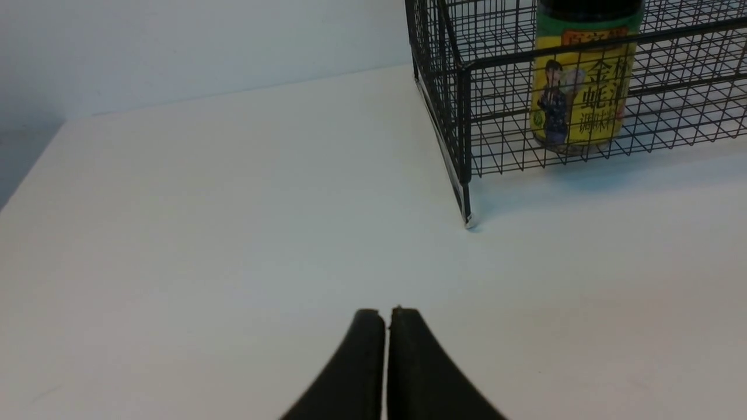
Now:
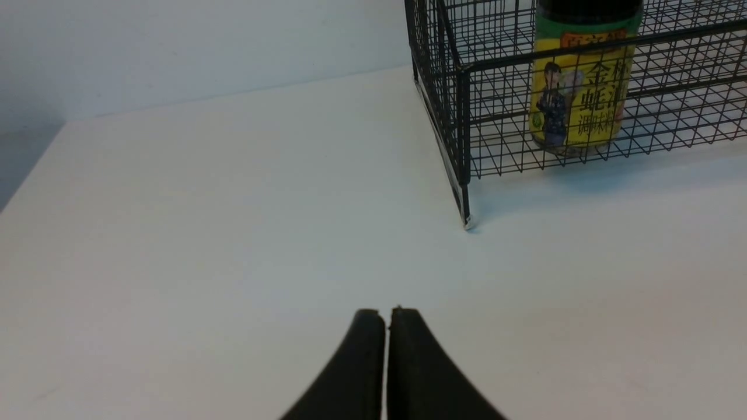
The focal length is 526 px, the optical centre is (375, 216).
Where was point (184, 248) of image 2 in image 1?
[184, 247]
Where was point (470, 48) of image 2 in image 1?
[471, 46]
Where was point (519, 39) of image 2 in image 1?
[520, 37]
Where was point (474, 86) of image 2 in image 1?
[474, 84]
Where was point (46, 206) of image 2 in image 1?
[46, 205]
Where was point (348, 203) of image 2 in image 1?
[348, 202]
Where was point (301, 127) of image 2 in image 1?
[301, 126]
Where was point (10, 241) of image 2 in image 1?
[10, 240]
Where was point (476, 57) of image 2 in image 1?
[477, 55]
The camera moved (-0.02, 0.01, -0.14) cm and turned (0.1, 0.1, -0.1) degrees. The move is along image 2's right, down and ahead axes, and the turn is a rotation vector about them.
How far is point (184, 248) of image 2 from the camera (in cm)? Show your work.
In image 1: (184, 247)
Lens distortion: small
Corrected for the turn = (184, 247) rotated by (-0.1, -0.1, 0.1) degrees = (183, 248)
Shift in x = 183 - 184 = -1 px, too small to triangulate
Estimated depth ≈ 39.0 cm
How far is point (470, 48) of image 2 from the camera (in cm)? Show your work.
In image 1: (471, 46)
Lens distortion: small
Corrected for the turn = (471, 46) rotated by (-0.1, -0.1, 0.1) degrees = (470, 47)
Shift in y = 47 - 48 = -1 px, too small to triangulate
Estimated depth ≈ 54.8 cm
